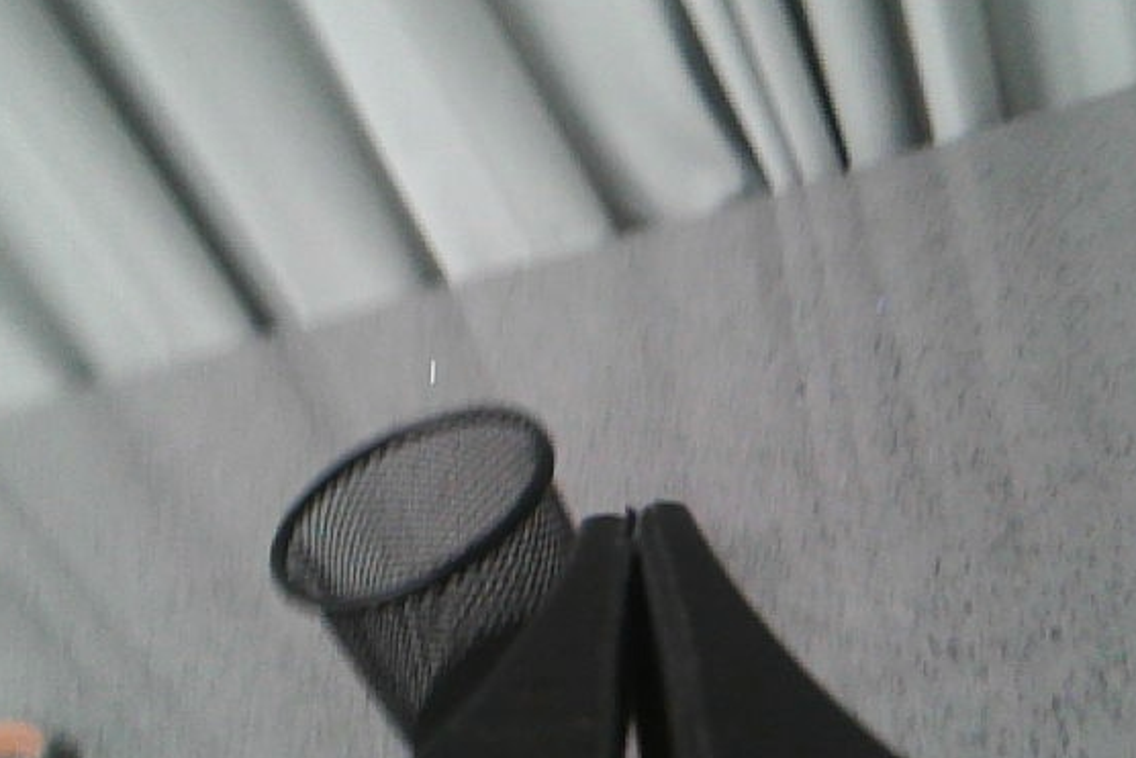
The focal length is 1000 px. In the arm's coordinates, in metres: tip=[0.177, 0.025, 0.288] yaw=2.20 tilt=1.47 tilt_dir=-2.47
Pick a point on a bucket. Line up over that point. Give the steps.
Bucket: pixel (417, 528)
Where the gripper would land: below the picture
Offset right in the picture ≈ -0.118 m
Offset up in the picture ≈ 0.183 m
Picture right, in the arm's axes = (cos(yaw), sin(yaw)) = (cos(2.20), sin(2.20)) = (-0.589, 0.808)
Picture up, in the arm's axes = (-sin(yaw), cos(yaw)) = (-0.808, -0.589)
Move = offset right × picture right + offset up × picture up = -0.118 × (-0.589, 0.808) + 0.183 × (-0.808, -0.589) = (-0.078, -0.203) m
Target = tip + move = (0.177, 0.025) + (-0.078, -0.203) = (0.099, -0.178) m
Distance to move = √((-0.078)² + (-0.203)²) = 0.217 m
Already lined up (within 0.02 m)? 0.217 ≥ 0.02, so no
